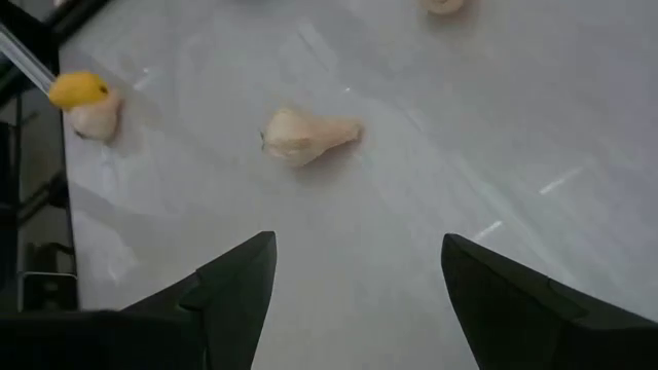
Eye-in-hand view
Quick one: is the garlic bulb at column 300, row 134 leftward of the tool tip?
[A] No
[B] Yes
B
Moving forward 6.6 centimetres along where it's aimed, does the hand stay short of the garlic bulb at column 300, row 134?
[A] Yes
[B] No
A
